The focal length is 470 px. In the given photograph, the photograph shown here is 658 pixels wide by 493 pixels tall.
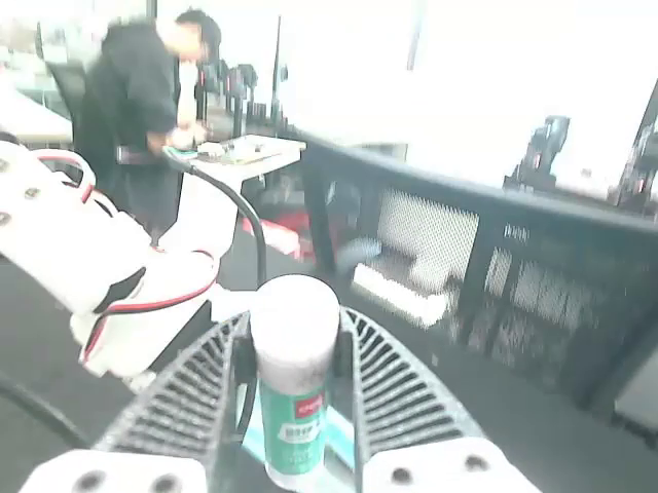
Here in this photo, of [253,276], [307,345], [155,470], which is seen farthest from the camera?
[253,276]

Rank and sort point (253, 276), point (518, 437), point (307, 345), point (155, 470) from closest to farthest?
point (155, 470) < point (307, 345) < point (518, 437) < point (253, 276)

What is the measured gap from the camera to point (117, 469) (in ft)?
0.23

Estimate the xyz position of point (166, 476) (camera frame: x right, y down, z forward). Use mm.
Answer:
(-24, 36, 71)

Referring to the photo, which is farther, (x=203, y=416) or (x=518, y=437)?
(x=518, y=437)

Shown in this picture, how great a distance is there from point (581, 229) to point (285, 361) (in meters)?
0.40

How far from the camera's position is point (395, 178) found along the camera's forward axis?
1.694 feet

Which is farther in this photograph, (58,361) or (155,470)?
(58,361)

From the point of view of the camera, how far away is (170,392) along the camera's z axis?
91mm

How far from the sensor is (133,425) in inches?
3.24

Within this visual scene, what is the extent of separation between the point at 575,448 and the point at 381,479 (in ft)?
1.38

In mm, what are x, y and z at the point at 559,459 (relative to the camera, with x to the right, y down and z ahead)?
(199, 184, 393)

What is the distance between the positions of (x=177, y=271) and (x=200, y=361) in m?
0.09

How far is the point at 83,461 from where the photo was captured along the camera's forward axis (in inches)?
2.82

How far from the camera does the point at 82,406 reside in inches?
15.15

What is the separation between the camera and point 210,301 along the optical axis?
18.6cm

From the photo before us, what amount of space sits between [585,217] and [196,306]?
0.38 m

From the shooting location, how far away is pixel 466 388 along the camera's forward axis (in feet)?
1.52

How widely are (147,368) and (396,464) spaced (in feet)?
0.43

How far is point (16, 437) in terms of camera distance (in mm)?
349

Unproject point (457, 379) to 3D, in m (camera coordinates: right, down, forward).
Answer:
(0.136, 0.141, 0.476)

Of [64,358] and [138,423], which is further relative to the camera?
[64,358]

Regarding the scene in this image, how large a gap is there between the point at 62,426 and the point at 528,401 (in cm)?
41.5
